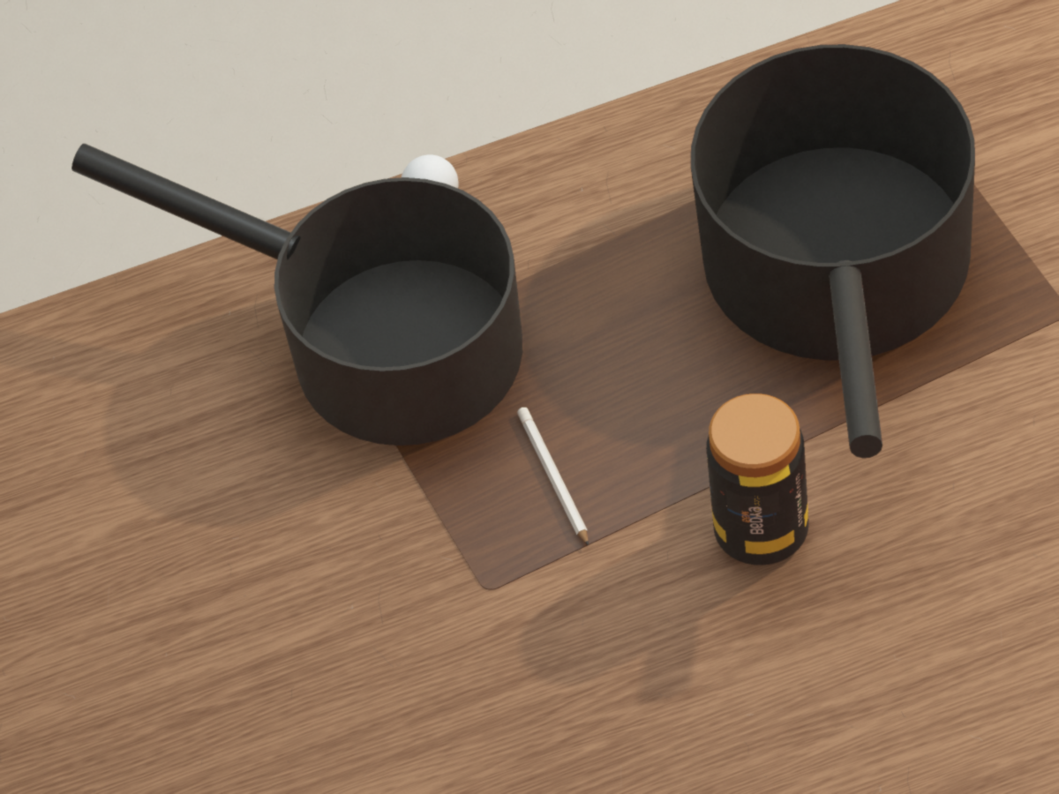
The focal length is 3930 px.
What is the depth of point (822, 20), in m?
3.936
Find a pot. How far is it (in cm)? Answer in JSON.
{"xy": [375, 297], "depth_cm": 286.3}
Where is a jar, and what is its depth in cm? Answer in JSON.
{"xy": [757, 479], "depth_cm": 262.0}
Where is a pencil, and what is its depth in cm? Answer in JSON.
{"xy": [553, 474], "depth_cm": 275.6}
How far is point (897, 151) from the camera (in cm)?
288.8
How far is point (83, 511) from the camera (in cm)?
278.3
